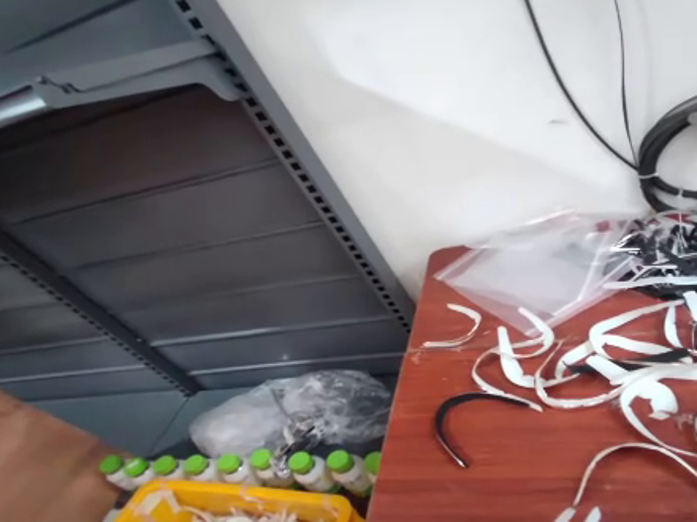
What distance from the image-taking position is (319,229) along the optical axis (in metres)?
0.841

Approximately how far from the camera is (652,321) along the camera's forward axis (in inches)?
21.26

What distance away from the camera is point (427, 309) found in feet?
2.307

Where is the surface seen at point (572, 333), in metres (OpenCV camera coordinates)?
(0.259, 0.112, 0.556)

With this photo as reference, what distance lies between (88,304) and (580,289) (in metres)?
1.049

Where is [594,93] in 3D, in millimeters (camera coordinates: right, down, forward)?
(311, -281, 599)

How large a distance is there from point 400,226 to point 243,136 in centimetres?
32.5

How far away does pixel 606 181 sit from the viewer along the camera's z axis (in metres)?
0.692

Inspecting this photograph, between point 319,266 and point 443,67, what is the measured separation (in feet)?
1.587

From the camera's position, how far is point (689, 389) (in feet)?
1.473

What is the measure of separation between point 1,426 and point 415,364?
85.8 centimetres

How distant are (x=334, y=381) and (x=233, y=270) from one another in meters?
0.420

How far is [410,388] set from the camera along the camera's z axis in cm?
58.8

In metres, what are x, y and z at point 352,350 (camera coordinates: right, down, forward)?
(0.014, 0.268, 1.138)

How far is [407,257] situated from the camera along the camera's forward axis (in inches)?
36.07

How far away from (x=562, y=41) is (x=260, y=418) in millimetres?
1098

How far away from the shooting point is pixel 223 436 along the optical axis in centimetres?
108.8

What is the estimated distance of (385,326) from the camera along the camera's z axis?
103.8 cm
